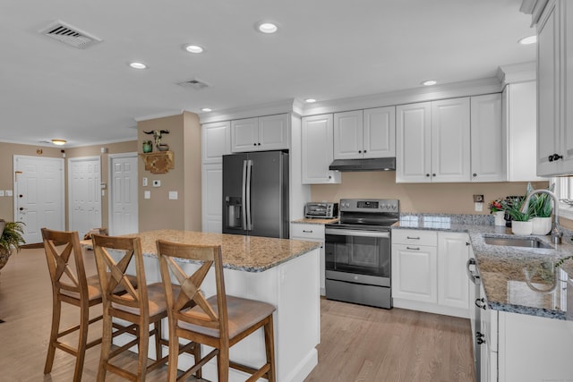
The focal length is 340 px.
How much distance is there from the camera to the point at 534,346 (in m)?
1.13

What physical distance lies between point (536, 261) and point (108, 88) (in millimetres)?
3906

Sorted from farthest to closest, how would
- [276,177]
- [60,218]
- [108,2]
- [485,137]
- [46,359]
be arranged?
[60,218] → [276,177] → [485,137] → [46,359] → [108,2]

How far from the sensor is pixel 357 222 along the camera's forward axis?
410 cm

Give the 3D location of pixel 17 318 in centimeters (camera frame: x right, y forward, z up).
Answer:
(-262, 328, -124)

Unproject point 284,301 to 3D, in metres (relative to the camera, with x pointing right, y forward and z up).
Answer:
(-0.01, 2.02, -0.66)

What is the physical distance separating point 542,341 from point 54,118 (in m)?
6.01

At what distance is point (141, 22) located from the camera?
7.10 ft

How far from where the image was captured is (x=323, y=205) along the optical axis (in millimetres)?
4340

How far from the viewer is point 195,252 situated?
1.52m

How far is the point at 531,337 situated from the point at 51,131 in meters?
7.18

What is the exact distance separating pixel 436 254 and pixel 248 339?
84.2 inches

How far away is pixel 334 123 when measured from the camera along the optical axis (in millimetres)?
4105

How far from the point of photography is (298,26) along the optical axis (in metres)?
2.24

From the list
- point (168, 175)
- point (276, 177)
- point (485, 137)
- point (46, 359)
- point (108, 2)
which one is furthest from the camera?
point (168, 175)

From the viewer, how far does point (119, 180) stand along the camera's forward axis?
6.92 meters

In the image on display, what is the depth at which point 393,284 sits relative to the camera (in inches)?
138

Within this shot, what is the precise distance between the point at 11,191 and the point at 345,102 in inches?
289

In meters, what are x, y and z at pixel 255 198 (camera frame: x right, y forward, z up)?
(-0.38, 4.11, -0.09)

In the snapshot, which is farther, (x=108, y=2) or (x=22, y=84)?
(x=22, y=84)

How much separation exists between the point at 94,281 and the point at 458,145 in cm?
348

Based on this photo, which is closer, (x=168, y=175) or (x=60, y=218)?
(x=168, y=175)

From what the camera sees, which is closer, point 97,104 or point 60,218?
point 97,104
